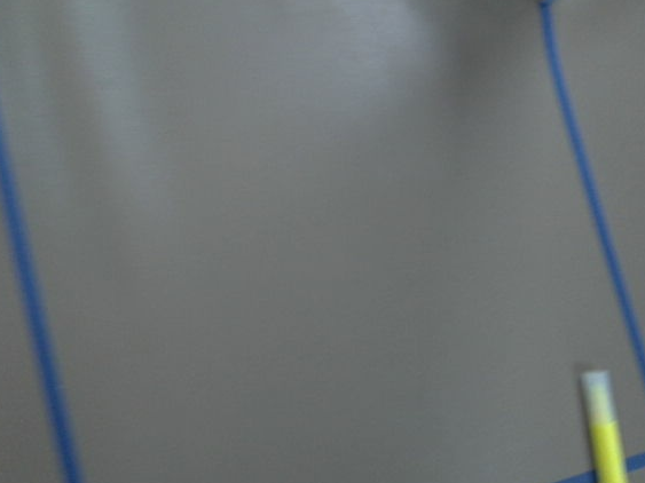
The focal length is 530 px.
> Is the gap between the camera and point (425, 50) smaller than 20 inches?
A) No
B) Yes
B)
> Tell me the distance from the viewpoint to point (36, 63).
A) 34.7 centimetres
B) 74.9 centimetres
A)
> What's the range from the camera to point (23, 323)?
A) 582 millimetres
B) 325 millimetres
B)
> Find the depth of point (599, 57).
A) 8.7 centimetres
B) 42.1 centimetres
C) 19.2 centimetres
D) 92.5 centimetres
B)
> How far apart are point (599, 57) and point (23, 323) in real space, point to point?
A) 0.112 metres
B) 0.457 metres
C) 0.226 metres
B)
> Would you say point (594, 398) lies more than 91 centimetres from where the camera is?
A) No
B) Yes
A)
